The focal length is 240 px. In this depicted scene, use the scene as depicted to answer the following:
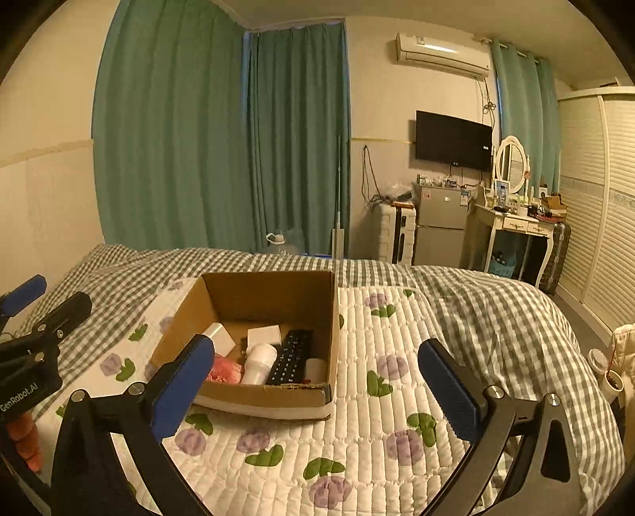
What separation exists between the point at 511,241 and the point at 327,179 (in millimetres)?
1849

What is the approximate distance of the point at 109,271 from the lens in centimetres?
44.7

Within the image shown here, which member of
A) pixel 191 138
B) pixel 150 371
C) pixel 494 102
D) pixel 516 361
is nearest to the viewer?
pixel 516 361

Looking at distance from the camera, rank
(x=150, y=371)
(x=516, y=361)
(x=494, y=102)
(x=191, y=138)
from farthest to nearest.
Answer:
1. (x=494, y=102)
2. (x=191, y=138)
3. (x=150, y=371)
4. (x=516, y=361)

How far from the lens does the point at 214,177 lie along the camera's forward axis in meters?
1.553

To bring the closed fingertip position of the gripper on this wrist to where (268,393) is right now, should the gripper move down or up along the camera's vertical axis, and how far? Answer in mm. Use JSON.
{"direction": "down", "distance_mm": 89}

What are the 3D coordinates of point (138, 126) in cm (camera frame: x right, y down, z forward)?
(-88.4, -69.4, 81.5)

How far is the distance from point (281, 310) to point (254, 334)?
0.203 feet

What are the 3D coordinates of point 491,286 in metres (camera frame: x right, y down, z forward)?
(0.303, 0.035, 0.348)

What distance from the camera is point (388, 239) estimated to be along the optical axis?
1.718 m

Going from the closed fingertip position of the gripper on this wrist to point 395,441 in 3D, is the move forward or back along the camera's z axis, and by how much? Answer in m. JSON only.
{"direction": "forward", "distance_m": 0.086}

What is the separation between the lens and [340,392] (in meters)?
0.304

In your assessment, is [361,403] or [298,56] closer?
[361,403]

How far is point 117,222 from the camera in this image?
2.707 ft

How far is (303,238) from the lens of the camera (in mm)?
2245

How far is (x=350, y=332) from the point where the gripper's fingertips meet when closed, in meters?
0.279

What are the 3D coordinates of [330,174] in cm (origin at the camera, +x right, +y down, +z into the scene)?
(11.0, -82.3, 208.6)

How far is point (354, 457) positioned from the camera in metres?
0.214

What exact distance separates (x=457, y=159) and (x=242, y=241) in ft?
6.631

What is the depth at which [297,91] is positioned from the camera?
5.931 feet

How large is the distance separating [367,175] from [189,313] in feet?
6.398

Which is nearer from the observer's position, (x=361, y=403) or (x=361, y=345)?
(x=361, y=403)

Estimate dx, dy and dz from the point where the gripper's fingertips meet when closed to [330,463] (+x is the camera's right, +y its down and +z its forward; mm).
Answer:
(13, 189, 84)

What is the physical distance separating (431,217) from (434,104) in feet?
3.410

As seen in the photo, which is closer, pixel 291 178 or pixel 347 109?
pixel 347 109

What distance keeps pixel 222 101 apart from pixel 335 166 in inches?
44.61

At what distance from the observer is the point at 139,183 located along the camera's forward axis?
0.932 metres
